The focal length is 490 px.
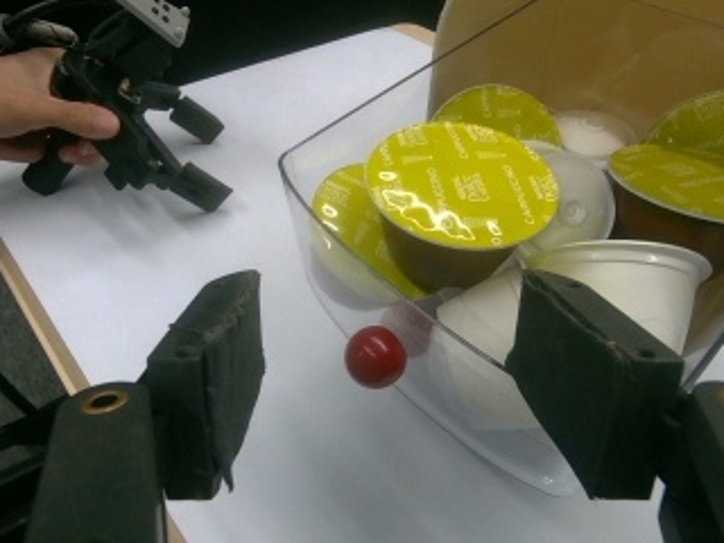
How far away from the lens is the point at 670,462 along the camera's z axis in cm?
7.0

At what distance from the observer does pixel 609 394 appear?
0.07m

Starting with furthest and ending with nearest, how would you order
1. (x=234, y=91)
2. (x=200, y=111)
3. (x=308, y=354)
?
(x=234, y=91)
(x=200, y=111)
(x=308, y=354)

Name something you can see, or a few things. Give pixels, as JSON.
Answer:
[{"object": "clear drawer", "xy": [329, 290]}, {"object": "red knob", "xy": [374, 358]}]

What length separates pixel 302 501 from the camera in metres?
0.22

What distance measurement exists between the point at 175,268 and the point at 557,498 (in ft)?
0.83

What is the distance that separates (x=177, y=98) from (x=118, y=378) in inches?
9.39

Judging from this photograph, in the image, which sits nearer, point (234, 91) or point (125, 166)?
point (125, 166)

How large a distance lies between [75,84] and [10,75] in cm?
4.4

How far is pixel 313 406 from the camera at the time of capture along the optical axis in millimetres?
256

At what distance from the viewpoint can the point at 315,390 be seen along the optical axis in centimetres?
26.3

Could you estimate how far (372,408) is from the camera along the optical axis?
10.18 inches

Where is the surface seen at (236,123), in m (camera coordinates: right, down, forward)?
(-0.114, -0.135, 0.441)

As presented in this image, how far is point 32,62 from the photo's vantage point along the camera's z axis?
30.3cm

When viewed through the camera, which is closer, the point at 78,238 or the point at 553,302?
the point at 553,302

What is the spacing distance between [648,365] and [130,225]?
34.0 centimetres

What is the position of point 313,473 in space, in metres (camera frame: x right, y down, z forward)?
(-0.023, 0.097, 0.233)

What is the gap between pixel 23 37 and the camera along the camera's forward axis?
0.988 ft
